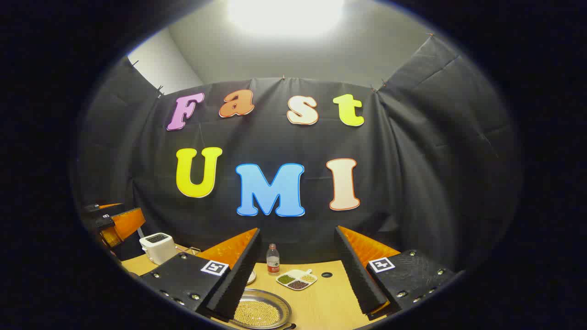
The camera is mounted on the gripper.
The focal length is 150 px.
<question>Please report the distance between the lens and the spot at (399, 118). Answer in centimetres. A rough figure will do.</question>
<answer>roughly 66 centimetres</answer>
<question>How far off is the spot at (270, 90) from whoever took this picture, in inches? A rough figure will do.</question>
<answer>roughly 32 inches</answer>
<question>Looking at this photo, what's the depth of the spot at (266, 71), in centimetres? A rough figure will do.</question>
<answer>roughly 194 centimetres</answer>
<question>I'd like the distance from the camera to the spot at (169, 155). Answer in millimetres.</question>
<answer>roughly 657 millimetres</answer>
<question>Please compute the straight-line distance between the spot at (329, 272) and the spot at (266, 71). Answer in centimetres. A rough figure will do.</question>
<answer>roughly 292 centimetres</answer>
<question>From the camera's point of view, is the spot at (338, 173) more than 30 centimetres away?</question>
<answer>yep</answer>
